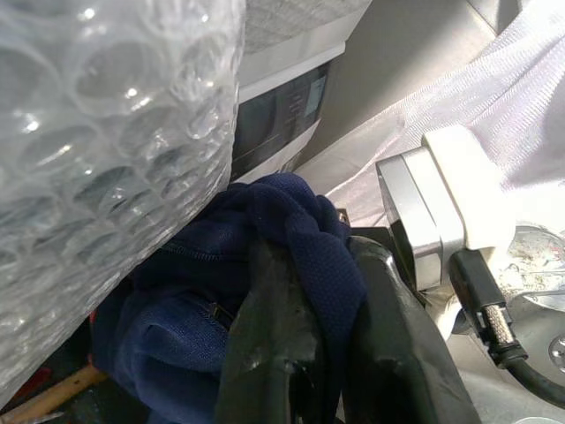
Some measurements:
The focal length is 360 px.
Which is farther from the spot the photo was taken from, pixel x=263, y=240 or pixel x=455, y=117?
Pixel x=455, y=117.
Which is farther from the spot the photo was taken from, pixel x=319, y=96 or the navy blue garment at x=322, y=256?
Pixel x=319, y=96.
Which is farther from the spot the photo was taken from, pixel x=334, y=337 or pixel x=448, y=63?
Pixel x=448, y=63.
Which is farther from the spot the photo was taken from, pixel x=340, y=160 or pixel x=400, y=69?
Pixel x=340, y=160.
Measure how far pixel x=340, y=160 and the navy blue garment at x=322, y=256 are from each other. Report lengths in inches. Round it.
Approximately 16 inches.
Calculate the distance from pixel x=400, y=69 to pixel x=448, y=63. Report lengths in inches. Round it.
Approximately 2 inches.
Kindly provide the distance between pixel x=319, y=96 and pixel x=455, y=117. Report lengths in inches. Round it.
Approximately 5 inches.
